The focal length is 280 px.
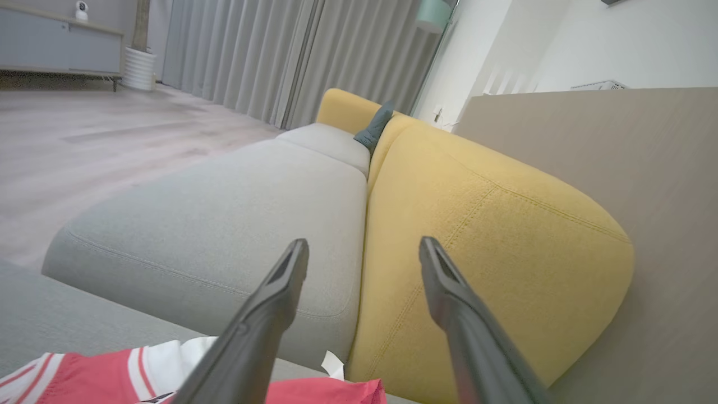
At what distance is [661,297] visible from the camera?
358 mm

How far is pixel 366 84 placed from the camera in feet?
10.562

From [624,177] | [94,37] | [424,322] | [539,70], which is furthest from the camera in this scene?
[94,37]

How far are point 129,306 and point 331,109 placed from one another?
2.395 m

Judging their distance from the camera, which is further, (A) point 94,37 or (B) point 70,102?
(A) point 94,37

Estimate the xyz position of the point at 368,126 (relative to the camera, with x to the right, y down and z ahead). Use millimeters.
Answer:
(75, -805, 2271)

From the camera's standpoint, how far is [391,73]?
315.8cm

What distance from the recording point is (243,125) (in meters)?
2.868

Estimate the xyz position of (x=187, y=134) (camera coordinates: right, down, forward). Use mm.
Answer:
(-1279, -669, 2030)

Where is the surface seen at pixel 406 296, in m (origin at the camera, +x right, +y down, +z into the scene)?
(0.069, 0.106, 0.407)

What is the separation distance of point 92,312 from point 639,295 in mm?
726

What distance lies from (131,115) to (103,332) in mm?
2372

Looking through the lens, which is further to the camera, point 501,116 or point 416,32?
point 416,32

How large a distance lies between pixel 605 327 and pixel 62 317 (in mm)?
721

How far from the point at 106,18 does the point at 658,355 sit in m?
3.900

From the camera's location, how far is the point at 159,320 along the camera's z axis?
0.348 meters

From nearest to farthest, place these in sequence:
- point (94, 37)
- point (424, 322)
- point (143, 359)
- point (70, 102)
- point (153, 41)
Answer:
point (143, 359) → point (424, 322) → point (70, 102) → point (94, 37) → point (153, 41)

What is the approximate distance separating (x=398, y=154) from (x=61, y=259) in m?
0.895

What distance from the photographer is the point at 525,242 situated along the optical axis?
1.105 ft

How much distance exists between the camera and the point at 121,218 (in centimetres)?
48.4

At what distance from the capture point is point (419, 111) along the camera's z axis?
2.762 metres

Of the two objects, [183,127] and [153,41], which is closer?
[183,127]

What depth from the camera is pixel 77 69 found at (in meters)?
1.954
